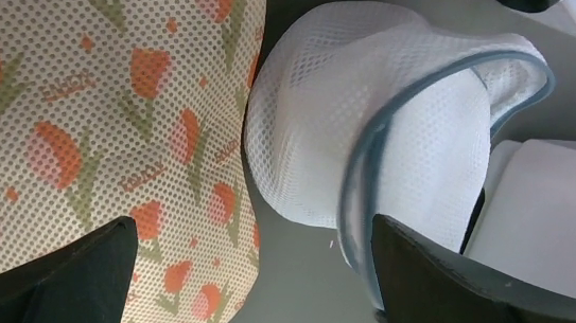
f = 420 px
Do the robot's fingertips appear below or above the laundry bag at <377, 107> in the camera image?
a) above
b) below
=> b) below
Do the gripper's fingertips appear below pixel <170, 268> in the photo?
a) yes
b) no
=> b) no
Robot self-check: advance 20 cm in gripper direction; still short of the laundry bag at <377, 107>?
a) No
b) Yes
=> a) No
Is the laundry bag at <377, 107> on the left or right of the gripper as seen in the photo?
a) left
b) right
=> b) right
